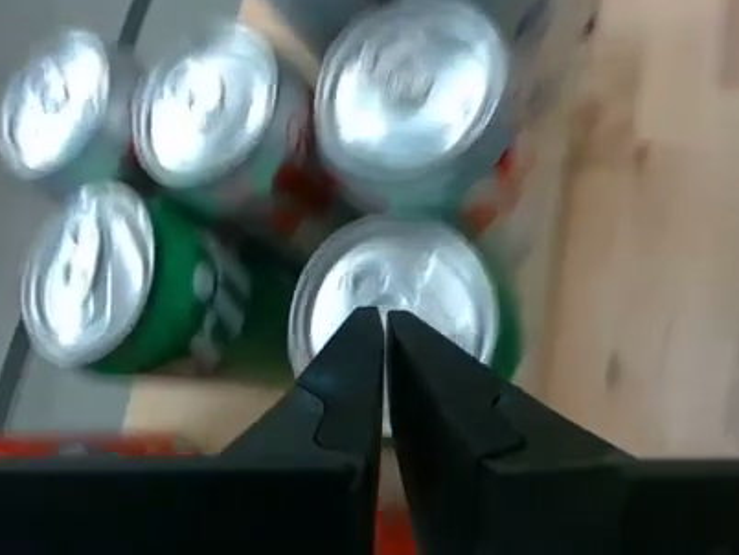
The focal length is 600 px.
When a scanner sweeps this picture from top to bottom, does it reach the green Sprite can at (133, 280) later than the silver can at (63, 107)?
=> yes
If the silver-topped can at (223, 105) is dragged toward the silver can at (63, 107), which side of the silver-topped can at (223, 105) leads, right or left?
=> left
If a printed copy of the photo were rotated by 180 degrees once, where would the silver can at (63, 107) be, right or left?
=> right
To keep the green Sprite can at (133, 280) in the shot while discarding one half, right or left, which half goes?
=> right
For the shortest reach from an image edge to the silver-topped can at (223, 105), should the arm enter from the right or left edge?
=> left
